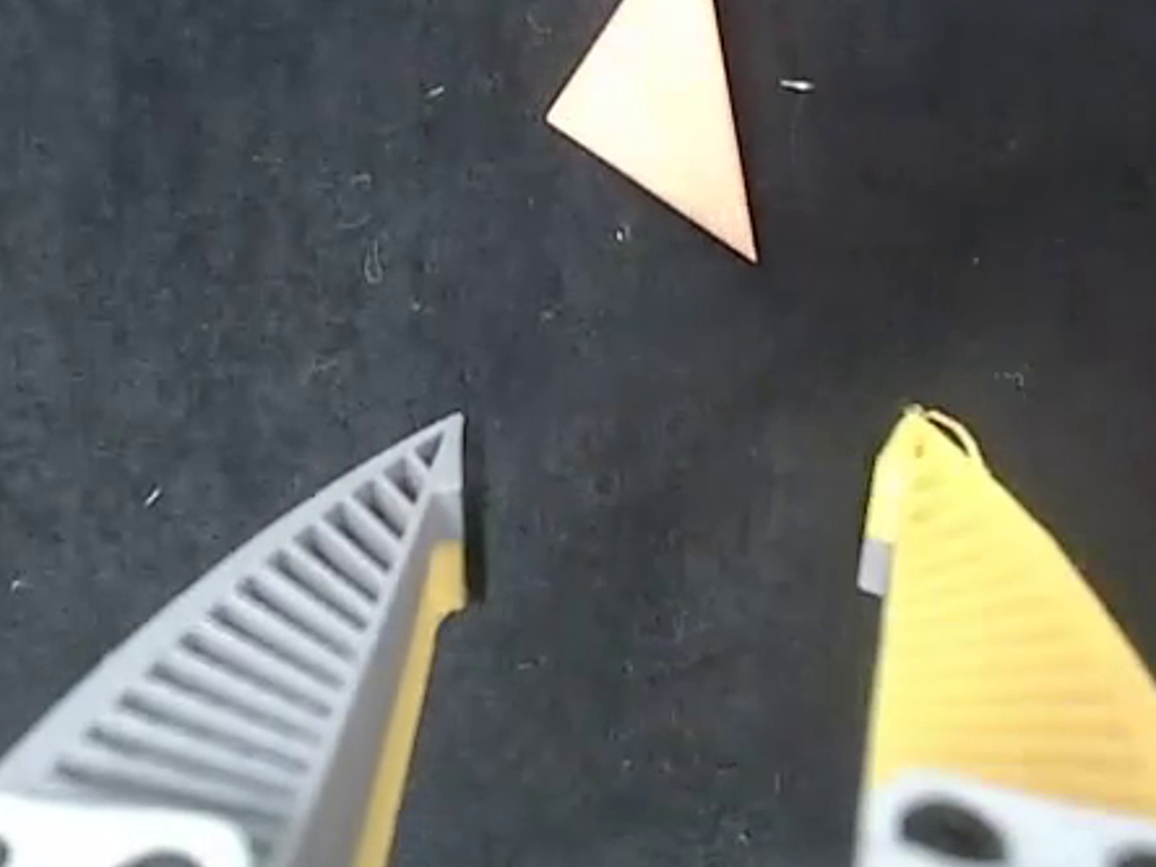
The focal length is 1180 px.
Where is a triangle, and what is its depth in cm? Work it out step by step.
Location: (662, 102)
Opposite edges: (550, 109), (727, 78)
Apparent size = √((727 - 550)² + (109 - 78)²) = 180 px
Physical size ≈ 2.5 cm
Distance = focal length · physical size / apparent size = 1180 · 2.5 / 180 = 16.4 cm
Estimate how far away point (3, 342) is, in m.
0.179
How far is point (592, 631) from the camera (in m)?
0.182
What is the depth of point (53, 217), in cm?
17.4
